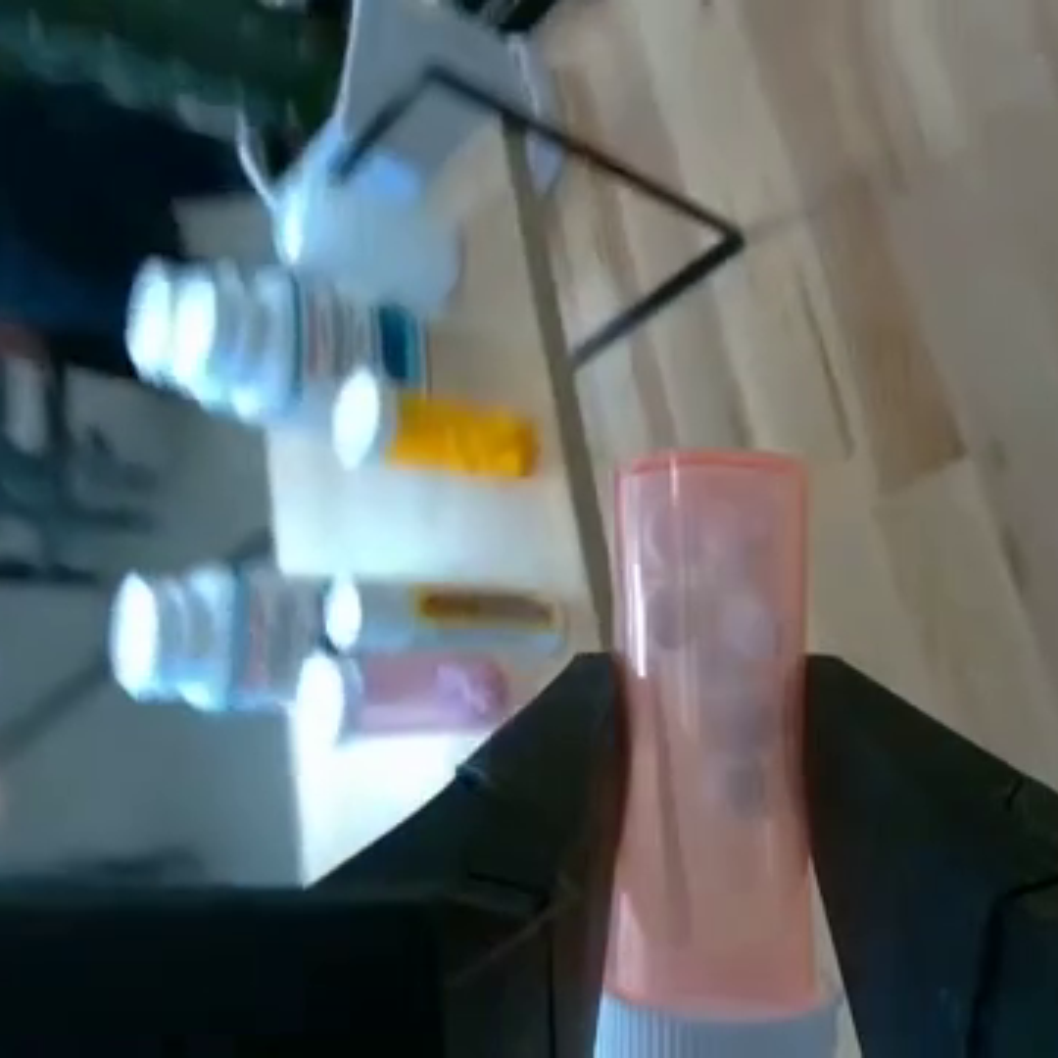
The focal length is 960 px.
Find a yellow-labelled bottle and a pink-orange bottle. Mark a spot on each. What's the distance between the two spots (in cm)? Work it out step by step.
Yellow-labelled bottle: at (401, 427), depth ≈ 27.8 cm
Pink-orange bottle: at (712, 971), depth ≈ 9.8 cm
Offset across the image ≈ 10.8 cm
Depth offset = 27.8 - 9.8 = 18.0 cm
Straight-line distance = √(offset across the image² + depth offset²) = √(10.8² + 18.0²) = 21.0 cm
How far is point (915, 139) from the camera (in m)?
0.394
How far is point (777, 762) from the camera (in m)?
0.099
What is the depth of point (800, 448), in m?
0.420
